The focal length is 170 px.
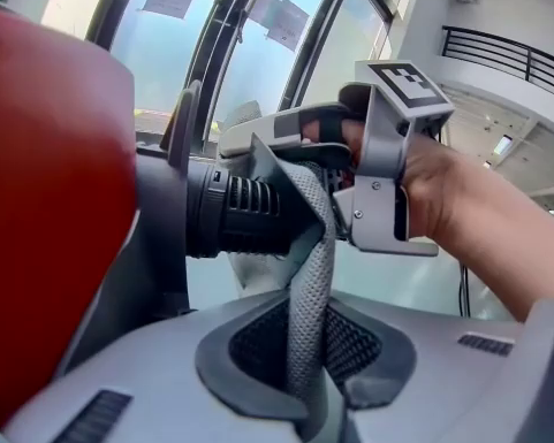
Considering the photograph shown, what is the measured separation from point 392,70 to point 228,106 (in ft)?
4.557

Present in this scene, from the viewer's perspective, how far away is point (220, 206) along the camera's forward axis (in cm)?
11.2

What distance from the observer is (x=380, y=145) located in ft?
0.340

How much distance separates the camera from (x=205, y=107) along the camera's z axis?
42.28 inches

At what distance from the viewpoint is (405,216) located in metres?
0.112

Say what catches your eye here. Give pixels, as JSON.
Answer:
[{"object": "dust bag", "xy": [312, 262]}, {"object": "inlet", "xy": [237, 214]}]

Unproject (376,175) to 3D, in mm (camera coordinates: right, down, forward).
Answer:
(73, -34, 112)

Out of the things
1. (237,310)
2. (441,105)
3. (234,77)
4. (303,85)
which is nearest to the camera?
(237,310)

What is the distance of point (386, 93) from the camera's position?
0.097 meters

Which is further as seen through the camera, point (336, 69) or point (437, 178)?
point (336, 69)

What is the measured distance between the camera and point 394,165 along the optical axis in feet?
0.344

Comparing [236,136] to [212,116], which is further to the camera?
[212,116]

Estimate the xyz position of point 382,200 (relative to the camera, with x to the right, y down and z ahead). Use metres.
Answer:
(0.077, -0.015, 0.112)

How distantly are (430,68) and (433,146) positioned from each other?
3.548m

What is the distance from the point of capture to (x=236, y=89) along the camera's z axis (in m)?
1.108

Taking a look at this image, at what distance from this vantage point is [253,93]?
3.911 feet

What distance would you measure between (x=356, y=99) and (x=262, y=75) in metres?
1.479

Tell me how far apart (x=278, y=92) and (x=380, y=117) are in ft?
5.117
